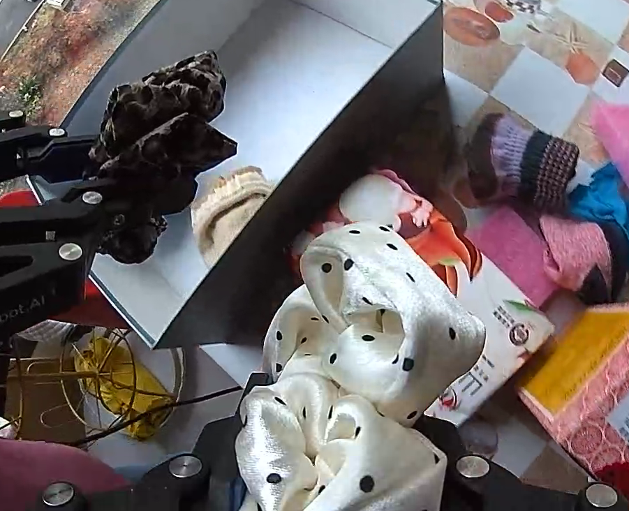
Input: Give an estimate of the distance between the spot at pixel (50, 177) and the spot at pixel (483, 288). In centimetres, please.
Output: 22.6 centimetres
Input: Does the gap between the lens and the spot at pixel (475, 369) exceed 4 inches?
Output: yes
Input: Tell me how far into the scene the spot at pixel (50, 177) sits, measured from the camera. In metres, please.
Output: 0.152 metres
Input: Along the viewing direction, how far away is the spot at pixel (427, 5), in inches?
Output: 9.5 inches
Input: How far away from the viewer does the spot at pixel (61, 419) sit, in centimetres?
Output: 92.5 centimetres
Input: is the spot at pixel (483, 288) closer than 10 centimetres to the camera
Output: no
